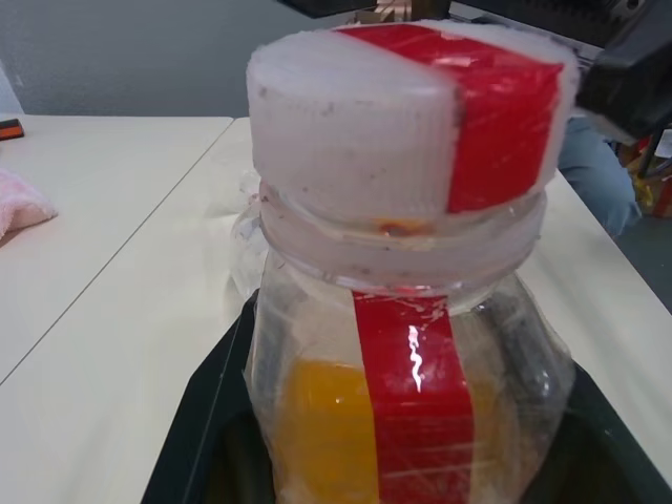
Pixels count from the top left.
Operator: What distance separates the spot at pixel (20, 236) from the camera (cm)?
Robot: Approximately 36.1 cm
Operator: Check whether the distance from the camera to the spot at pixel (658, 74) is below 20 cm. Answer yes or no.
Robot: Yes
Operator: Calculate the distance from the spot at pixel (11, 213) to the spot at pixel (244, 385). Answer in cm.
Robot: Approximately 40.1 cm
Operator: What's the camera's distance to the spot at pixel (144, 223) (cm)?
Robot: Approximately 37.2 cm
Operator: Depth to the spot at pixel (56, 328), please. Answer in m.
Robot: Approximately 0.268 m
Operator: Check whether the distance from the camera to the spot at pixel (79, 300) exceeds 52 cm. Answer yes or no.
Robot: No
